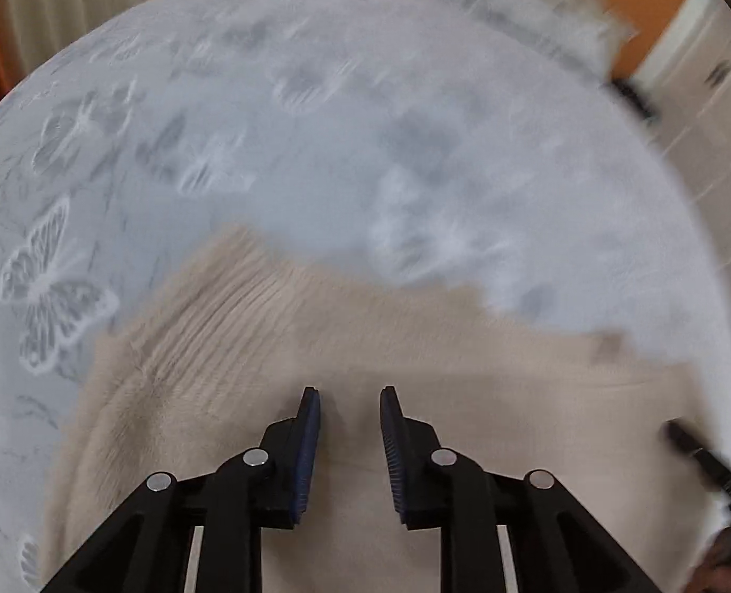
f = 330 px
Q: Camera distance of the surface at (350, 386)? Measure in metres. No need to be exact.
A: 0.15 m.
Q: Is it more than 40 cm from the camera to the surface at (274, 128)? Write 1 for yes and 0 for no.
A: 0
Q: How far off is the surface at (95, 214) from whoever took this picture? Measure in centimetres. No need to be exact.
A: 16 cm.
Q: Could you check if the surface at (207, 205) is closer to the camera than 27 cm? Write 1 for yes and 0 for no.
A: 1
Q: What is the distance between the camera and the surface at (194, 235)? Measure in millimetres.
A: 169 mm.
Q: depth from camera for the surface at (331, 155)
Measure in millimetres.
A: 225 mm.
